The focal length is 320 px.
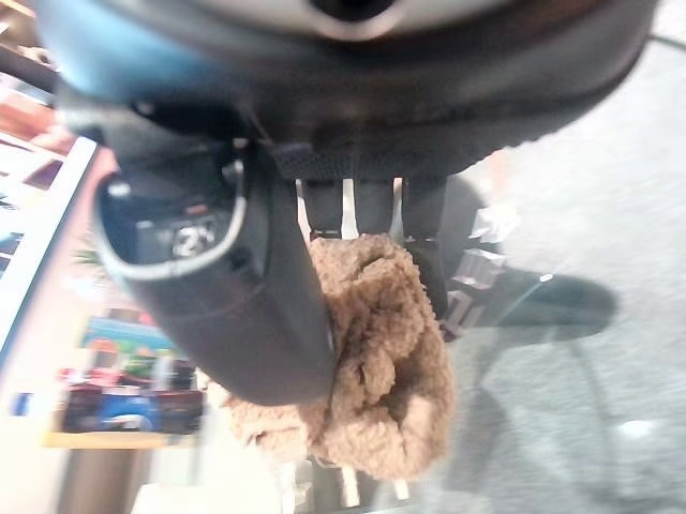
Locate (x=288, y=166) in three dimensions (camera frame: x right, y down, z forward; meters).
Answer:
(-0.011, -0.021, 0.068)

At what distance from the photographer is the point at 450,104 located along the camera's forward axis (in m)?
0.052

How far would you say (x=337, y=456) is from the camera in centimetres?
9.1

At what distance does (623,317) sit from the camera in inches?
5.22

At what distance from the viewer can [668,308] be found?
4.85 inches

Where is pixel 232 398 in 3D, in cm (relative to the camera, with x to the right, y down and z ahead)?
(-3.1, 3.7, 9.0)

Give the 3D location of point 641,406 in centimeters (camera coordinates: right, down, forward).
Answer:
(11.5, 5.3, 12.1)

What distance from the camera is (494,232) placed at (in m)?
0.172

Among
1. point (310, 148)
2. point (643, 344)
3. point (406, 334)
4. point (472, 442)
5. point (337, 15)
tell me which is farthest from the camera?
point (472, 442)

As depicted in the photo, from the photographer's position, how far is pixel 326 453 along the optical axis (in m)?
0.092

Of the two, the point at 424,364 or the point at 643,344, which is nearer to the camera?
the point at 424,364

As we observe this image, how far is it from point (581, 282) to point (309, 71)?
6.16 inches

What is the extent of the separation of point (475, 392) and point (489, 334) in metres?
0.030

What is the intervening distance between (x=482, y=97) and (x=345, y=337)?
65 millimetres

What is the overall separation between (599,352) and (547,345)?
0.064 ft

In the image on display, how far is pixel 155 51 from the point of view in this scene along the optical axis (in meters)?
0.042

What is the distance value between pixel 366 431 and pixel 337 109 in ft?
0.265

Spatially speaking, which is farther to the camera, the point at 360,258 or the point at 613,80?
the point at 360,258

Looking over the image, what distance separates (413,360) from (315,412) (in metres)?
0.032

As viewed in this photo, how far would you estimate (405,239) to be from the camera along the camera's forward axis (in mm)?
125

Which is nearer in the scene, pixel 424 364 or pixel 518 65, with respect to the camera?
pixel 518 65

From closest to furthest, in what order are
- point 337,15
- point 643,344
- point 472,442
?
point 337,15 → point 643,344 → point 472,442

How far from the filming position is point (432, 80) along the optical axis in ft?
0.159
